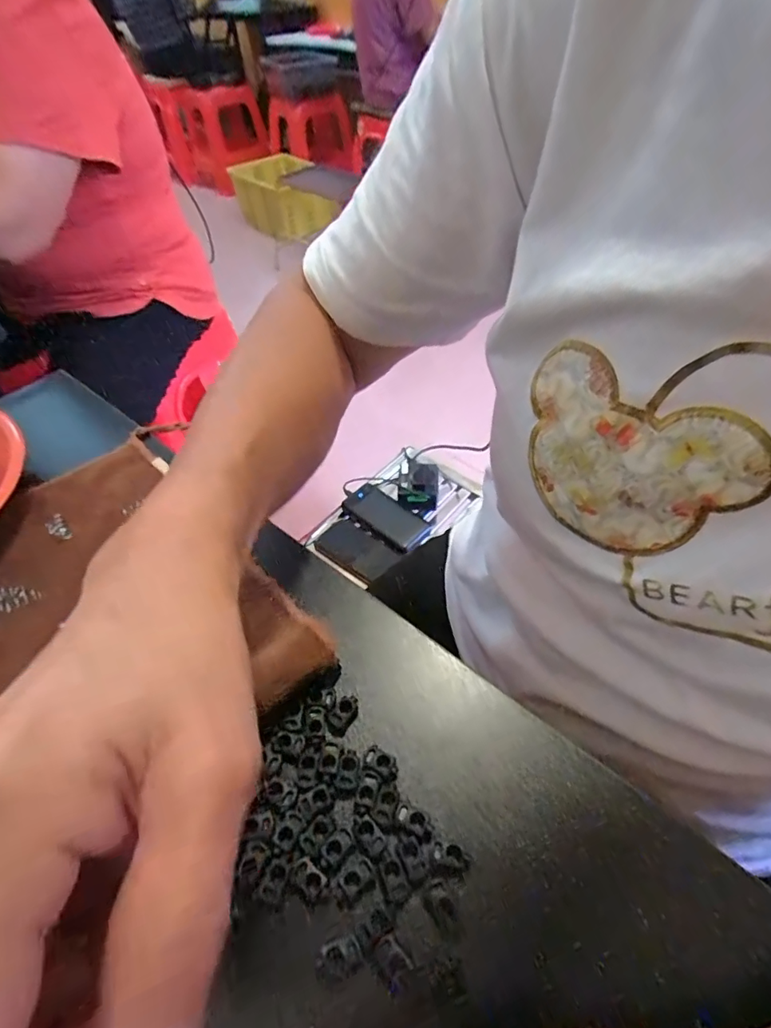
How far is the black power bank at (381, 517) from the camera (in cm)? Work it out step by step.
Edges: (350, 492), (420, 543)
Physical size ≈ 15.5 cm
Size in pixels = √((420 − 350)² + (543 − 492)²) = 87 px
Focal length ≈ 490 px
Distance = focal length × physical size ÷ size in pixels = 490 × 15.5 ÷ 87 = 87.3 cm
